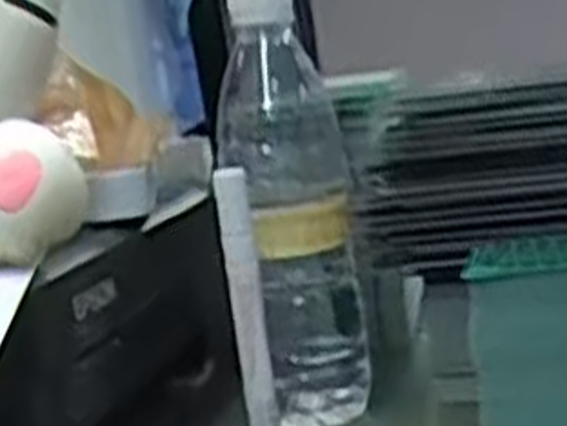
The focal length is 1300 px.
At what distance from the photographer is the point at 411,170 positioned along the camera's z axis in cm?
65.6

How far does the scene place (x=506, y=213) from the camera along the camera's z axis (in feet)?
2.14

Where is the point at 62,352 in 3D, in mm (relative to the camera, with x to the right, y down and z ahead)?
(-111, 70, 659)

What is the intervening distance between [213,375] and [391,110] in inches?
6.76

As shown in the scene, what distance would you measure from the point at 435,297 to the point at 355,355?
0.06m

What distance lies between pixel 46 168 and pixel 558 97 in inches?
9.88

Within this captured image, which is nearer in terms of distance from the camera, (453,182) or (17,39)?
(17,39)

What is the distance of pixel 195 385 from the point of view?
702 mm

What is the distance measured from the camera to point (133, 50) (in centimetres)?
228.1

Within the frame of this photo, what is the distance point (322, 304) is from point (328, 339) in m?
0.02

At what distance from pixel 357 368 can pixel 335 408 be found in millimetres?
25

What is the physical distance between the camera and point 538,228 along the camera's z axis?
2.133 ft

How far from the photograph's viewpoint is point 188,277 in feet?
2.24

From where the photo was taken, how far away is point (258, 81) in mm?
681

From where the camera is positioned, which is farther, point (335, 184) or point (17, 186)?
point (335, 184)

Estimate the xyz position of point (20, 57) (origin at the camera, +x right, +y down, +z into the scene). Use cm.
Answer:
(-10.4, -6.1, 52.8)

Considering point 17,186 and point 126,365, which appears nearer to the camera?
point 17,186

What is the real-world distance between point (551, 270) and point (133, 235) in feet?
0.67

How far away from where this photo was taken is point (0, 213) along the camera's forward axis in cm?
51.2

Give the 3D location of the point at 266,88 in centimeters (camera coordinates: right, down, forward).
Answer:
(-0.9, -6.4, 67.8)

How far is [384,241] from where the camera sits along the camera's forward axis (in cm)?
67.4
